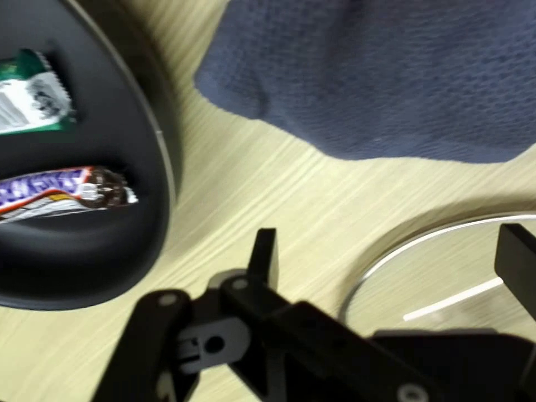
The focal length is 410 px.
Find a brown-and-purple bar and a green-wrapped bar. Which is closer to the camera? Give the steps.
Brown-and-purple bar: pixel (42, 193), depth ≈ 29.0 cm
Green-wrapped bar: pixel (11, 105), depth ≈ 24.8 cm
Comparison: 24.8 < 29.0
Closer: green-wrapped bar
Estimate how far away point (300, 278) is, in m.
0.355
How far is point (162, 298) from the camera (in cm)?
10.7
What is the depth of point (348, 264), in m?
0.339
